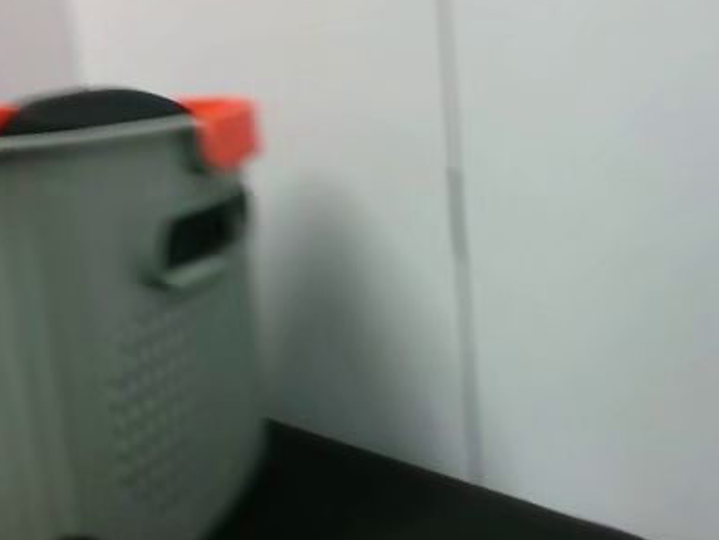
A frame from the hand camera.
more remote of the spot at pixel (262, 482) and the box at (48, 376):
The spot at pixel (262, 482).
range to the spot at pixel (268, 39):
0.654 m.
point-to-point distance the box at (48, 376)–the spot at pixel (233, 482):
0.165 m.
